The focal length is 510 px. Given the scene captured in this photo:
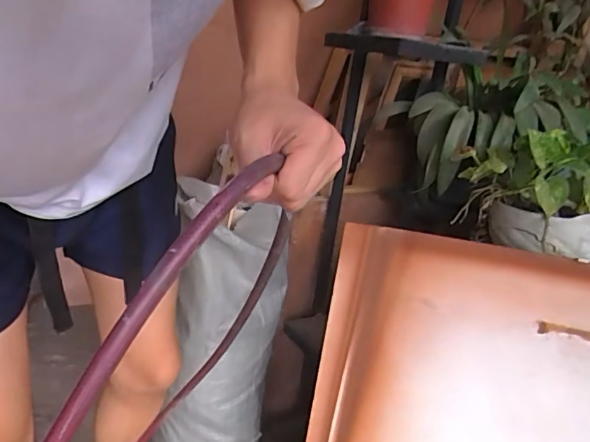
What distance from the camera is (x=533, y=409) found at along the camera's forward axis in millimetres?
725

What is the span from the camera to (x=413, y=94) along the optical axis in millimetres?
1340

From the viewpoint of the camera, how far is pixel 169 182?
66.1 cm

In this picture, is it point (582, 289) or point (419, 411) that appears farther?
point (419, 411)

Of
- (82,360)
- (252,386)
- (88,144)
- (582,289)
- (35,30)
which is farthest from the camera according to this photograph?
(82,360)

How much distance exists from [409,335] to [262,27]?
466mm

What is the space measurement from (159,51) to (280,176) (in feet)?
0.354

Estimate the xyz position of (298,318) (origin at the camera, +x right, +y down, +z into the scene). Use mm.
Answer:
(7, 229, 1195)

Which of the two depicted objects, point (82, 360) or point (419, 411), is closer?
point (419, 411)

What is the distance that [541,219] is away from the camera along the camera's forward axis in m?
0.753

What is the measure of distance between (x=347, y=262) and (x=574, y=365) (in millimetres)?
338

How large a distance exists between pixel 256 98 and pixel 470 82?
72.8 centimetres

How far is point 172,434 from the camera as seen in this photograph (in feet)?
3.298

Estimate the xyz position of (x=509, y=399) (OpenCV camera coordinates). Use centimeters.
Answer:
(30.1, 25.1, 72.6)

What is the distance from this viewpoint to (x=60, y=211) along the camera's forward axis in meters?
0.511

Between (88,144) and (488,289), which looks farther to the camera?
(488,289)

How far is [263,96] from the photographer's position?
0.386 meters

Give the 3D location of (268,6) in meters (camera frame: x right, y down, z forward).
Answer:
(-0.022, -0.175, 0.422)

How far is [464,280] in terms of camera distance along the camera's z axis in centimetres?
68.8

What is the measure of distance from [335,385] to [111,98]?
54.6 cm

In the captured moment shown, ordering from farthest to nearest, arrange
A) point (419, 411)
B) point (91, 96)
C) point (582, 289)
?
point (419, 411) > point (582, 289) > point (91, 96)

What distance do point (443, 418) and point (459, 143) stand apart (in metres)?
0.440

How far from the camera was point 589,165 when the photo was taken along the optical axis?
739 millimetres
